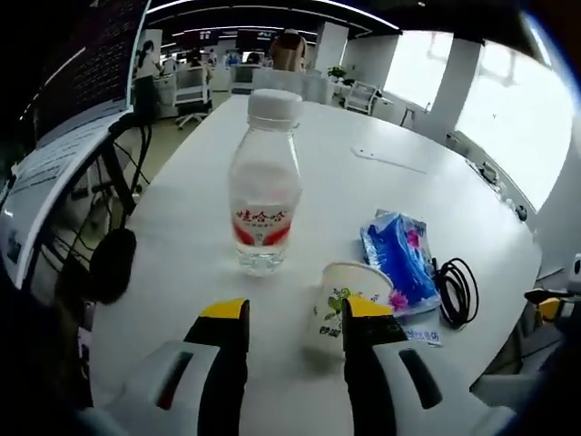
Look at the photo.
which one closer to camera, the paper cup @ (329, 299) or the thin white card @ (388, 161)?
the paper cup
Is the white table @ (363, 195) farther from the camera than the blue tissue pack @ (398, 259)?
yes
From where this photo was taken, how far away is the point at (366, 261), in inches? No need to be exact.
about 9 inches
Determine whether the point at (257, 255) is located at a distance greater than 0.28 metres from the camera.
no
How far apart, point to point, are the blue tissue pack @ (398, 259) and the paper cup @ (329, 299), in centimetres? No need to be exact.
about 12 centimetres
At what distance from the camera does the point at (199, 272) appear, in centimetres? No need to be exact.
about 19 centimetres
